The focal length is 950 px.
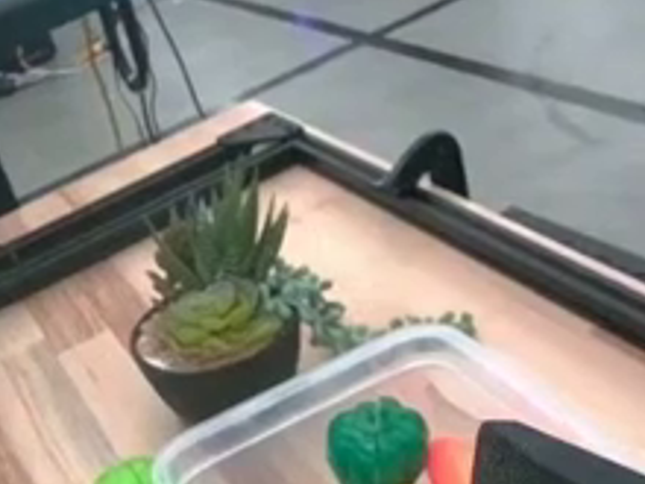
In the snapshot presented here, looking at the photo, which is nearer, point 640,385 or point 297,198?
point 640,385

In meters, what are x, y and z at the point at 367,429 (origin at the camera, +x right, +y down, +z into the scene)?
(0.020, 0.090, 0.466)

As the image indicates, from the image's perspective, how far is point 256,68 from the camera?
3570 mm

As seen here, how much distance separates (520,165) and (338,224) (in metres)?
1.842

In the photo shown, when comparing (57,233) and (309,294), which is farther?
(57,233)

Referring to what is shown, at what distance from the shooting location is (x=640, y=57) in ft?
9.465

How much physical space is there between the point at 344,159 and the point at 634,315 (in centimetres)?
31.4

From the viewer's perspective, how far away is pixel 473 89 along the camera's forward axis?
9.757ft

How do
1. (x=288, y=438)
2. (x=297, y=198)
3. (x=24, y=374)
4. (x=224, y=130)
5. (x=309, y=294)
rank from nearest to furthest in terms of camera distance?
(x=288, y=438) < (x=309, y=294) < (x=24, y=374) < (x=297, y=198) < (x=224, y=130)

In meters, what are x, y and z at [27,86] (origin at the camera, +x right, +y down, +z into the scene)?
(-1.226, -0.653, 3.861)

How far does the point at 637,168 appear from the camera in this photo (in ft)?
7.823

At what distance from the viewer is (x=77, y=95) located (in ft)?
11.838

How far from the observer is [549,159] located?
2524 mm

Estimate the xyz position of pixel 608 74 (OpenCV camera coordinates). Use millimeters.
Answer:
(754, -451, 2847)

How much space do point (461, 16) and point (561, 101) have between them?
862mm

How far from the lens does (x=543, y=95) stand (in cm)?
284.0

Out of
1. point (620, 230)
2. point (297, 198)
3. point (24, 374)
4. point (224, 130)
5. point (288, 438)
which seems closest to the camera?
point (288, 438)

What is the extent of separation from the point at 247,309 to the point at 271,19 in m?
3.632

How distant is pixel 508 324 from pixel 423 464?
0.158m

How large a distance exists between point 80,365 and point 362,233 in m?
0.229

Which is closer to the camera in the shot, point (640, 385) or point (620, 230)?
point (640, 385)

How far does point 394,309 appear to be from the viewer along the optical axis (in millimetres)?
636

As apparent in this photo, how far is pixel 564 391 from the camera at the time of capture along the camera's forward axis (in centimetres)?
54.0
